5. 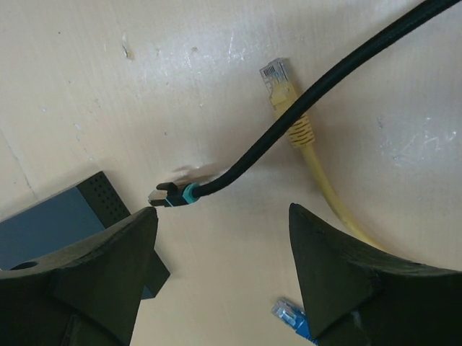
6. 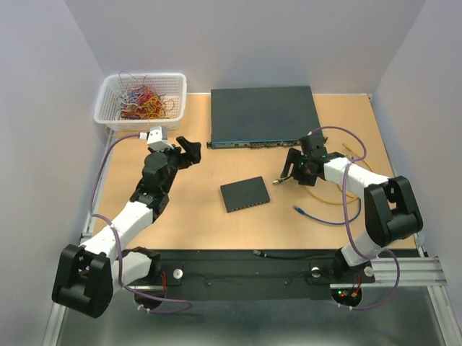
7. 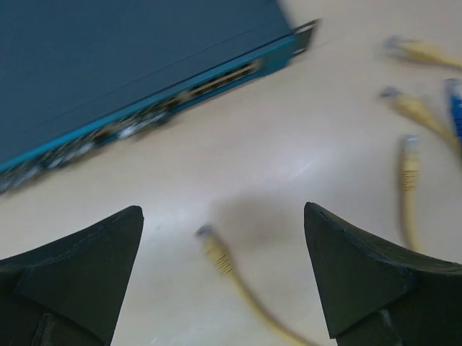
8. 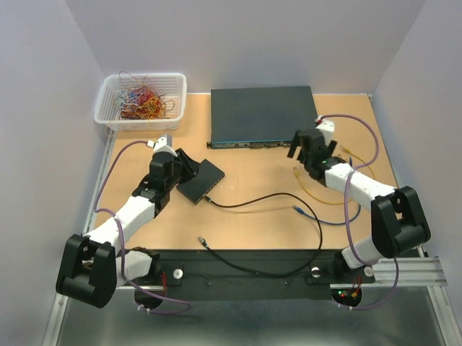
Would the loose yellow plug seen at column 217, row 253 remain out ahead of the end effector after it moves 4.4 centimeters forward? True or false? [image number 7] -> False.
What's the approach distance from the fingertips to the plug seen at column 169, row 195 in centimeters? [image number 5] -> 2.3
